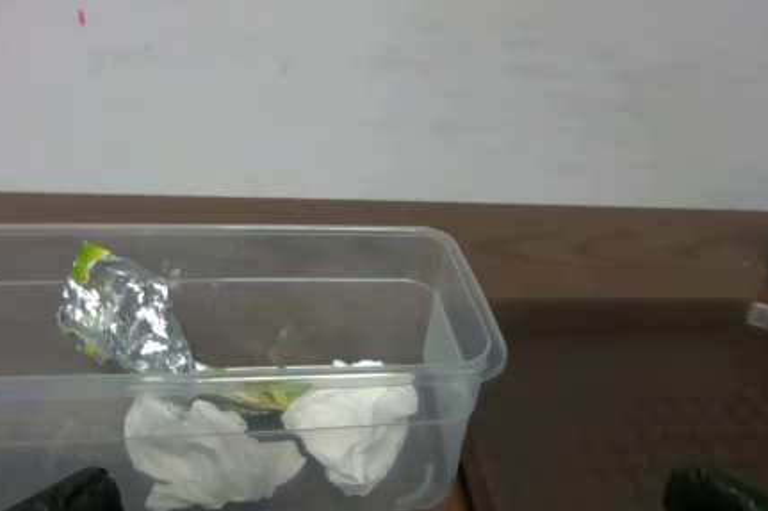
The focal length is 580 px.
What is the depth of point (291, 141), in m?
0.583
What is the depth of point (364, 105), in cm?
57.2
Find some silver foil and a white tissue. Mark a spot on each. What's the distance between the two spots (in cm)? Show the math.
Silver foil: at (114, 310), depth ≈ 28.5 cm
White tissue: at (357, 415), depth ≈ 24.2 cm
Gap across the image ≈ 12.9 cm
Depth gap = 28.5 - 24.2 = 4.3 cm
Straight-line distance = √(gap across the image² + depth gap²) = √(12.9² + 4.3²) = 13.6 cm
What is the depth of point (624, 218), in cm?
62.9
